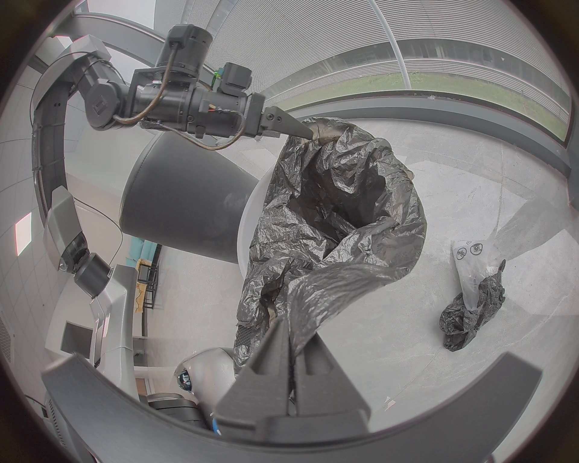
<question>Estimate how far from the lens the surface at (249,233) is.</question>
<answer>240mm</answer>
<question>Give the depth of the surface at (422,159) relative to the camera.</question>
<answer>289mm</answer>
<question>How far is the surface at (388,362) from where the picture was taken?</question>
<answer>227mm</answer>
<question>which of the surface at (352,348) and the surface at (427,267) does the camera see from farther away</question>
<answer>The surface at (352,348)</answer>
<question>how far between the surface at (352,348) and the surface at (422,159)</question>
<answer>477mm</answer>
